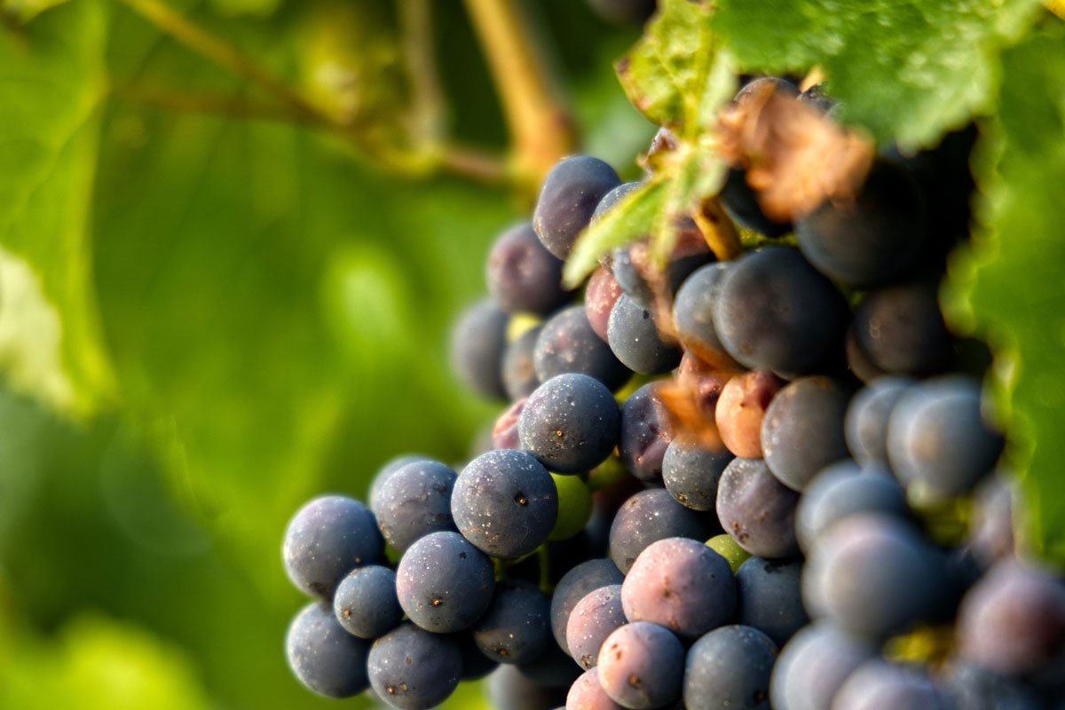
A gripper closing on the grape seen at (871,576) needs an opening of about 1.4 cm.
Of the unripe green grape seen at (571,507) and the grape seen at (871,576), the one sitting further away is the unripe green grape.
